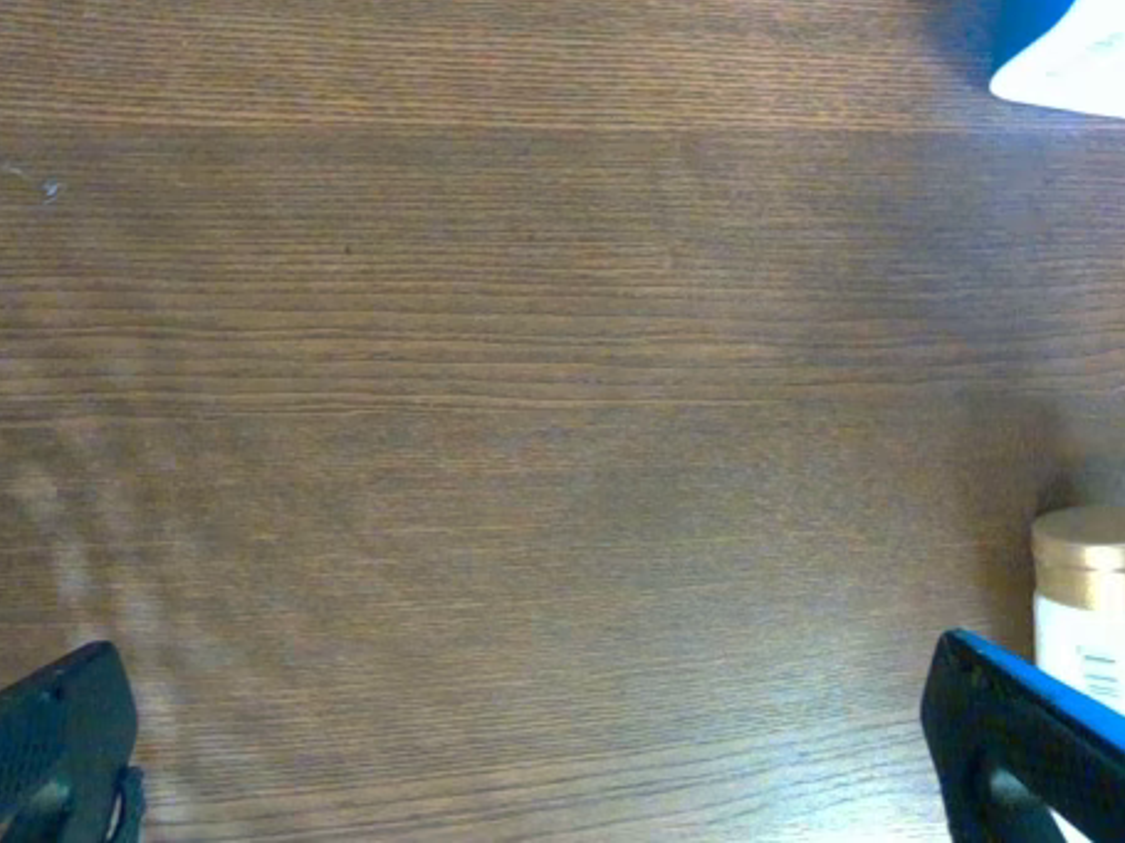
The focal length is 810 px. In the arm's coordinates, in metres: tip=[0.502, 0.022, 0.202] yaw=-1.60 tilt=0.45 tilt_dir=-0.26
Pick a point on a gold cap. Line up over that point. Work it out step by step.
Gold cap: at (1111, 550)
Spot straight below the gripper: (473, 477)
Gap right in the image ≈ 0.241 m
Gap up in the image ≈ -0.026 m
Image right, in the arm's axes = (cos(yaw), sin(yaw)) = (cos(-1.60), sin(-1.60)) = (-0.029, -1.000)
Image up, in the arm's axes = (-sin(yaw), cos(yaw)) = (1.000, -0.029)
Move = gap right × image right + gap up × image up = 0.241 × (-0.029, -1.000) + (-0.026) × (1.000, -0.029) = (-0.033, -0.240) m
Goal = tip + move = (0.502, 0.022) + (-0.033, -0.240) = (0.469, -0.218) m
Length of the move = √((-0.033)² + (-0.240)²) = 0.242 m
Lined up already (within 0.02 m)? 0.242 ≥ 0.02, so no
